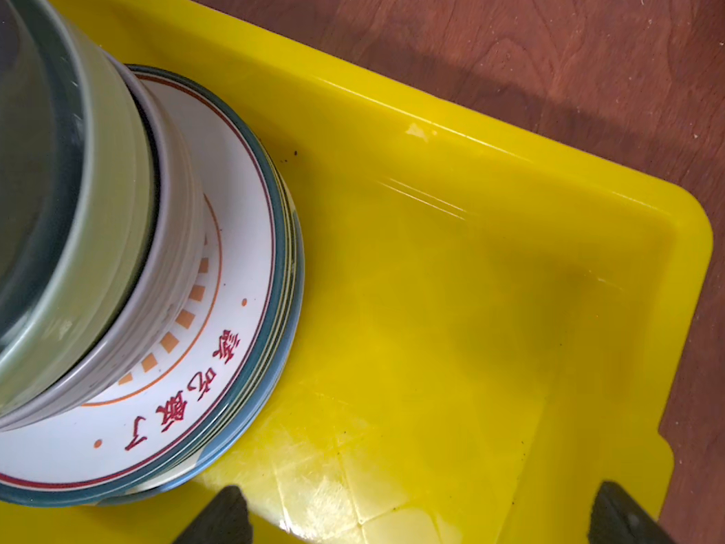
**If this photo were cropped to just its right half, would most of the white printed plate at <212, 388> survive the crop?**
no

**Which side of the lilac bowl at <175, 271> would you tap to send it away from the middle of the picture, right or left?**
right

